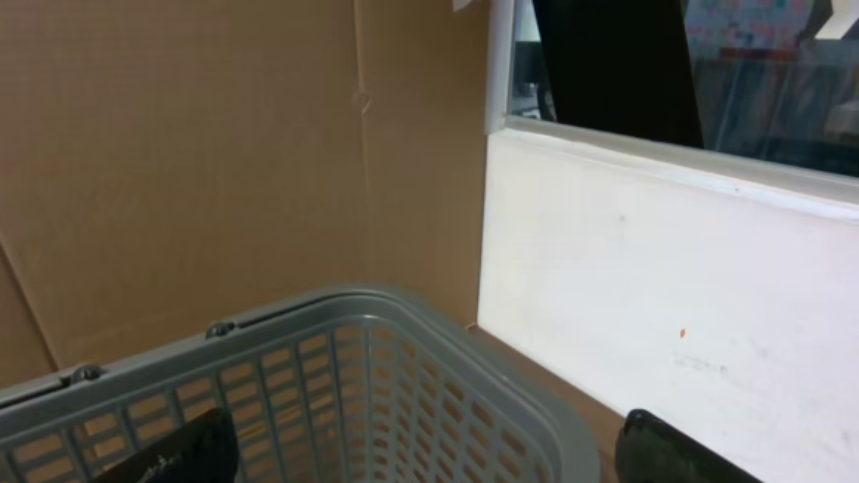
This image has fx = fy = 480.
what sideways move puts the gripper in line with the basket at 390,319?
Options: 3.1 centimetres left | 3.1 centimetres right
3.1 centimetres left
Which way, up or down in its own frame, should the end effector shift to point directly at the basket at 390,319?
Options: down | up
down
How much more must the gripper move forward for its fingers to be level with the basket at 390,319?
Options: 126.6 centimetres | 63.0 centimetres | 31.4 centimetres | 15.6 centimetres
31.4 centimetres
